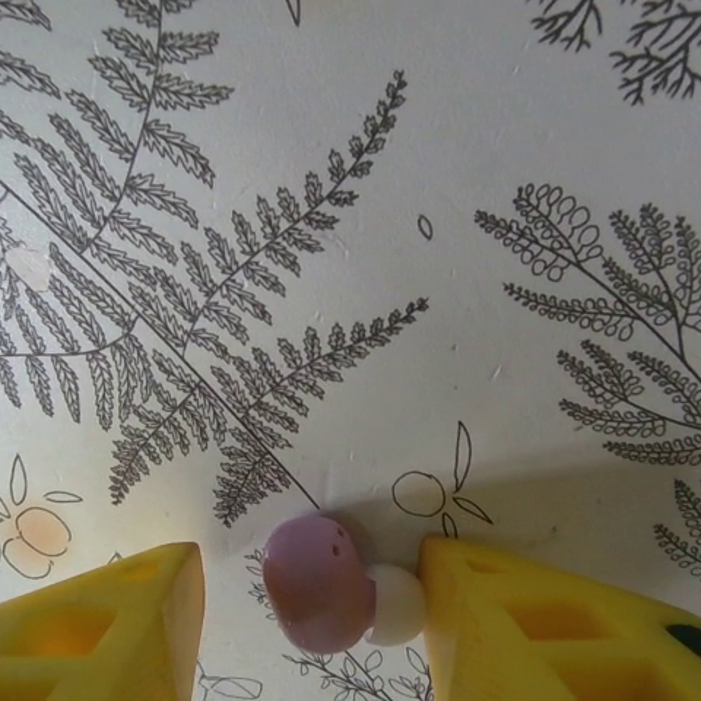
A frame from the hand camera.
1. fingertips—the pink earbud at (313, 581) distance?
12 millimeters
